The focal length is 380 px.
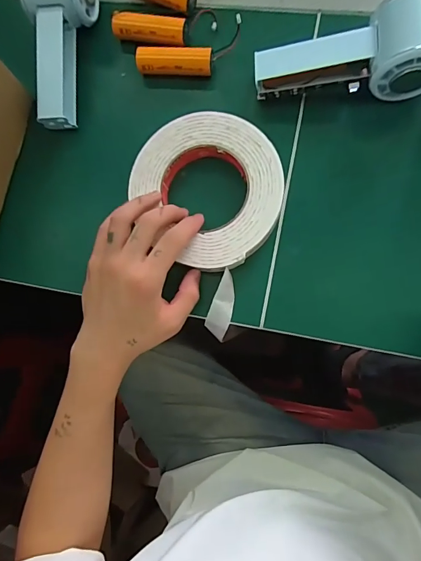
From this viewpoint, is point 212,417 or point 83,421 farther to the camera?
point 212,417

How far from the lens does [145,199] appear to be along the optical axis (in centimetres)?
33.8

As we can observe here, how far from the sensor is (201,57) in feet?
1.21

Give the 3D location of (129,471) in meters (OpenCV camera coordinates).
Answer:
(-0.180, 0.424, 0.800)

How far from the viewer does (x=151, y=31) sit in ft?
1.24

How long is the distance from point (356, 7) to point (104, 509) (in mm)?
544

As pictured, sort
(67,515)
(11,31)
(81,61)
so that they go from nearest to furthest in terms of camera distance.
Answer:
(67,515), (81,61), (11,31)

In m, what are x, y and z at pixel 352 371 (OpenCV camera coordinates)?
(0.311, 0.205, 0.827)

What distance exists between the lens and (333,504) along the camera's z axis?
392mm

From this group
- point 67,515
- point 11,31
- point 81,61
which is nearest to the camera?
point 67,515

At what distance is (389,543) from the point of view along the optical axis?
0.39m

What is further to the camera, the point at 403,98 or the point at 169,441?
the point at 169,441

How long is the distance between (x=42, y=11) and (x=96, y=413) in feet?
1.24

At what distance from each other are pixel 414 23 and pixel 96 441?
0.45m

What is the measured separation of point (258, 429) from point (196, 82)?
0.43m

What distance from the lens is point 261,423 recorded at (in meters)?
0.53

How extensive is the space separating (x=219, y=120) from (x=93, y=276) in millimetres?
179

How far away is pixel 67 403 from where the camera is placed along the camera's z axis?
34.6 centimetres

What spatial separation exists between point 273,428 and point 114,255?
35.2 cm

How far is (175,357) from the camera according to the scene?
571 millimetres

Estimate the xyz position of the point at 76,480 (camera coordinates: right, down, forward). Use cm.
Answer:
(-12.7, 18.9, 33.9)

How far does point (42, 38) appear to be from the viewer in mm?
375
